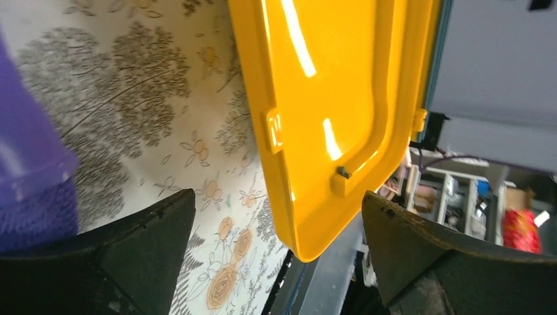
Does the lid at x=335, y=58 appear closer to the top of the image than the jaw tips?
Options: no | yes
yes
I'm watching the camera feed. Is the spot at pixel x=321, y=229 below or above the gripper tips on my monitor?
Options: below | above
below
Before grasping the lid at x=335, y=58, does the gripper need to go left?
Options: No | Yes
No
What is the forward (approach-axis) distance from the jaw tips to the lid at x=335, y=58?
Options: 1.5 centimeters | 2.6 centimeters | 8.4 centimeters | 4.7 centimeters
8.4 centimeters
